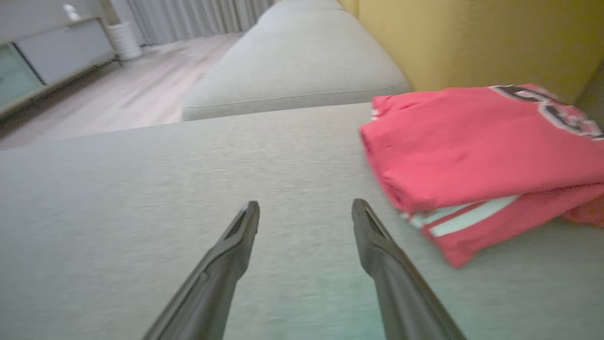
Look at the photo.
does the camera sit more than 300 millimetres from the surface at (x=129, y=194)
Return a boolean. False
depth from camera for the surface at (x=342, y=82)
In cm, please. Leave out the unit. 49.7
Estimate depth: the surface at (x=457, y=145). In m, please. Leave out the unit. 0.185
